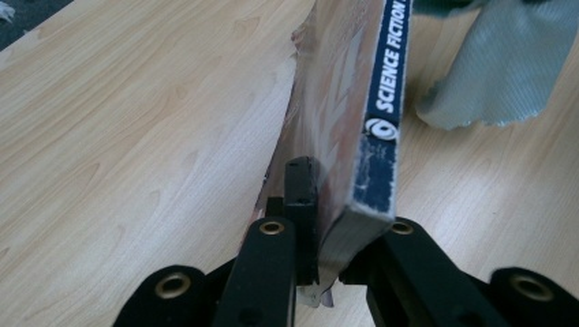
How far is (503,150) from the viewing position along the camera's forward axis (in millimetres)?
296

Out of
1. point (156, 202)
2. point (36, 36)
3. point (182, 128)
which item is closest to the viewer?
point (156, 202)

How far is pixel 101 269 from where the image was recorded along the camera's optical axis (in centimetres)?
25.0

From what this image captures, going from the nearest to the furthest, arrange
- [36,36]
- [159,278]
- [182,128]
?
[159,278] → [182,128] → [36,36]

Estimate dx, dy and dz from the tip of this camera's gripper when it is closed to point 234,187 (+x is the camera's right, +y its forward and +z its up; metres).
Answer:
(-0.061, 0.163, -0.016)

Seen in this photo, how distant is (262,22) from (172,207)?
8.87 inches

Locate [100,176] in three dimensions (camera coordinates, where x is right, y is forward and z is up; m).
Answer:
(-0.176, 0.275, -0.012)

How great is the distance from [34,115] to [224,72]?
0.629 feet

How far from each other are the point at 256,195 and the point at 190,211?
0.200 feet

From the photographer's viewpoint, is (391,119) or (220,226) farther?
(220,226)

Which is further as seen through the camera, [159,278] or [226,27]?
[226,27]

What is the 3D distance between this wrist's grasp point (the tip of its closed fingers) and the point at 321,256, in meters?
0.04

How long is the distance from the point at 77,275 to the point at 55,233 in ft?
0.14

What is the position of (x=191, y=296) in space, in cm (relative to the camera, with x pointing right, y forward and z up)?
(-1.9, 5.7, -2.6)

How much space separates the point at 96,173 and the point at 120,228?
0.06 meters

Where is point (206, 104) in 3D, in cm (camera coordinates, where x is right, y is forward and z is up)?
(-8.3, 30.1, 6.0)

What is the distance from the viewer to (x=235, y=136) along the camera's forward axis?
291 mm

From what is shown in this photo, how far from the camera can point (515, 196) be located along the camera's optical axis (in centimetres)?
28.1

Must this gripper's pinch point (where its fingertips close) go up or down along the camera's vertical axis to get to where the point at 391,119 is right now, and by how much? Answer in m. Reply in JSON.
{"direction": "up", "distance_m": 0.017}

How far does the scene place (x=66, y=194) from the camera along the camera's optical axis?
269 mm

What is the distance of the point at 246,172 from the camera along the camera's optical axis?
0.28 m

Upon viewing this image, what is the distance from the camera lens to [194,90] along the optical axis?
12.04 inches

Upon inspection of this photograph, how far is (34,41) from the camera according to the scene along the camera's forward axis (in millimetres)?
318

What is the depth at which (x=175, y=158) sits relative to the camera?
282 millimetres

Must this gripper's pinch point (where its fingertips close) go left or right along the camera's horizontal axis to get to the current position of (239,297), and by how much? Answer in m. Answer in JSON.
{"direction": "left", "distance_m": 0.019}

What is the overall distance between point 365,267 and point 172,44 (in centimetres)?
32.5
